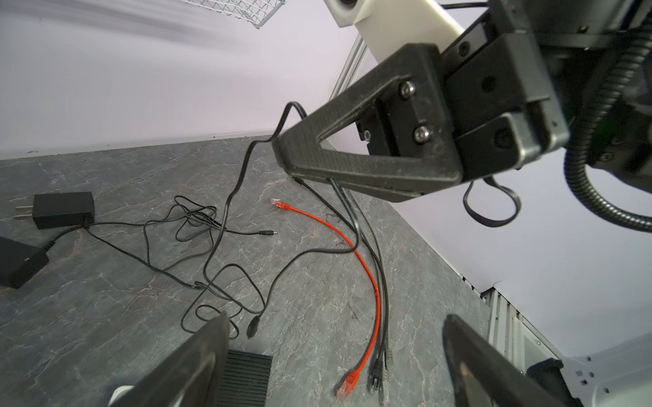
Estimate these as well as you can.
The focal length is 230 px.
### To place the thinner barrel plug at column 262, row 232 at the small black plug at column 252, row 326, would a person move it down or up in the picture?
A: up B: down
B

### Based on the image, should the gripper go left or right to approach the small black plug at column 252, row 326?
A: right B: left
B

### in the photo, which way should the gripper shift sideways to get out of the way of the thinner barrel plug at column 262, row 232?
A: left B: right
B

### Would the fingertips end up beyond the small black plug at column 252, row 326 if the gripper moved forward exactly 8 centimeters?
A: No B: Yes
A

